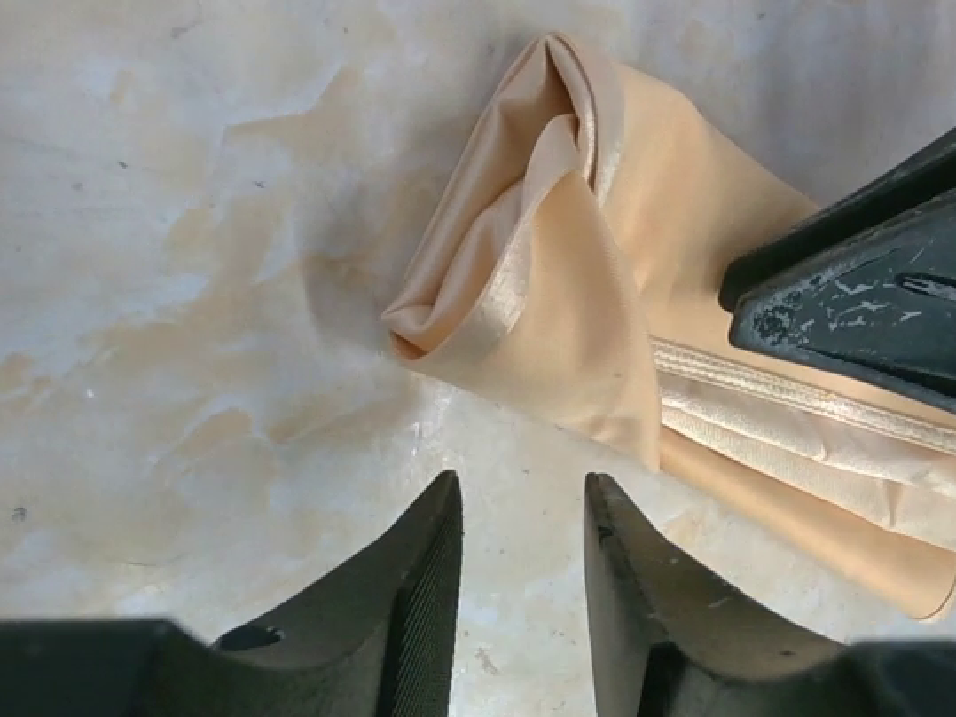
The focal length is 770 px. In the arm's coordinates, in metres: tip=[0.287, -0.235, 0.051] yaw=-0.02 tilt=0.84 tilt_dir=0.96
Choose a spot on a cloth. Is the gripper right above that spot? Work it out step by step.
Cloth: pixel (556, 309)
Where the gripper would land: (441, 449)
Offset right in the picture: about 0.007 m
Offset up in the picture: about 0.035 m
Picture right, in the arm's axes = (cos(yaw), sin(yaw)) = (cos(-0.02), sin(-0.02)) = (1.000, -0.020)
Picture up, in the arm's axes = (-sin(yaw), cos(yaw)) = (0.020, 1.000)
Move = offset right * picture right + offset up * picture up = 0.007 * (1.000, -0.020) + 0.035 * (0.020, 1.000) = (0.008, 0.035) m
New position = tip + move = (0.287, -0.235) + (0.008, 0.035) = (0.295, -0.200) m
Distance to move = sqrt(0.008^2 + 0.035^2) = 0.036 m
Lined up (within 0.02 m)? 0.036 >= 0.02, so no
